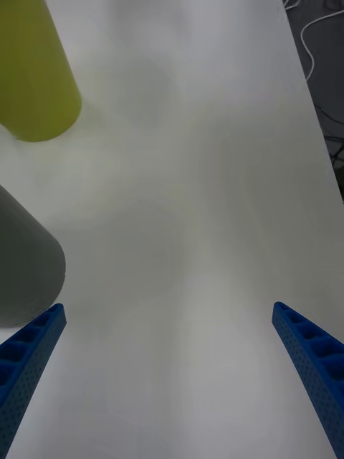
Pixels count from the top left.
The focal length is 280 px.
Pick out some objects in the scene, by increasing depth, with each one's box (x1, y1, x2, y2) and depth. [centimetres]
- gray cup: [0, 186, 65, 327], 33.5 cm
- yellow-green cup: [0, 0, 82, 141], 45.3 cm

